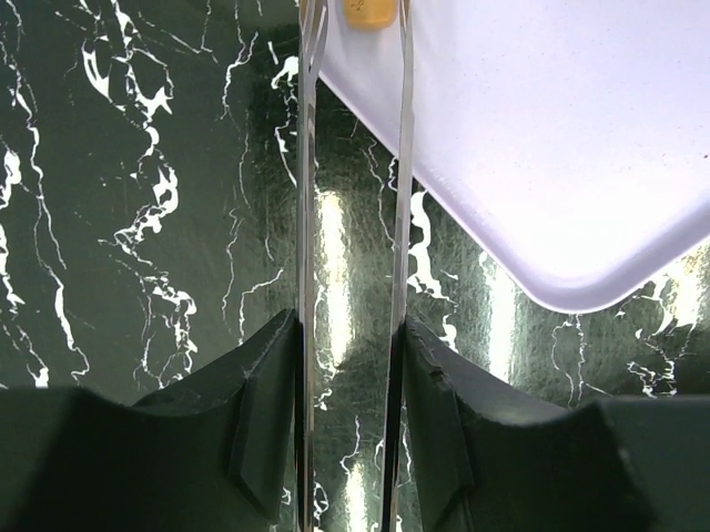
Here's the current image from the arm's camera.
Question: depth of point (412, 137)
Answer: approx. 221 mm

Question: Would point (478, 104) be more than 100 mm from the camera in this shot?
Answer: yes

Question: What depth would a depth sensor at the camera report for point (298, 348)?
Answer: approx. 143 mm

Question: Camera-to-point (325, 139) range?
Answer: approx. 235 mm

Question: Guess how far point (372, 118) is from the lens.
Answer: approx. 221 mm

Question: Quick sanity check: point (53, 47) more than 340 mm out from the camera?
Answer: no

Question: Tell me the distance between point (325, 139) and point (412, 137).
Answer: approx. 47 mm

